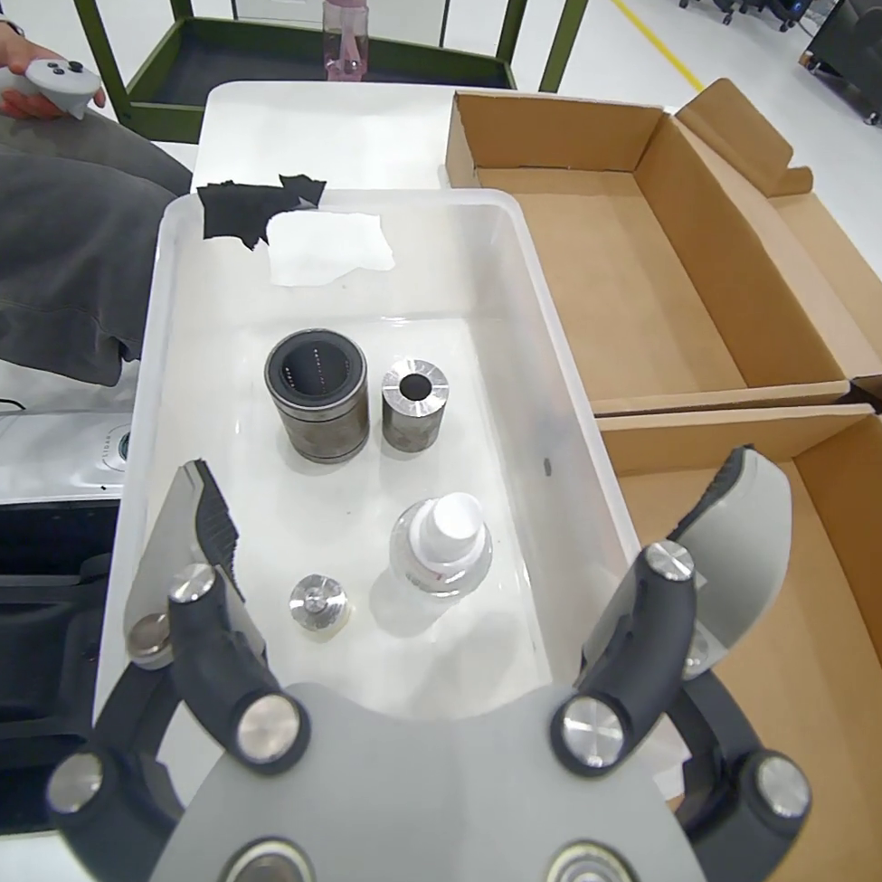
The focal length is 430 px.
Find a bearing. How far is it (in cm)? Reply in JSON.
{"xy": [318, 410], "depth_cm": 21.5}
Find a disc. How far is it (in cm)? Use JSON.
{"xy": [318, 605], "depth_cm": 19.6}
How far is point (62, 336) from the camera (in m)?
0.427
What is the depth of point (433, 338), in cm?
32.9
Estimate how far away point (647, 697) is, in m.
0.066
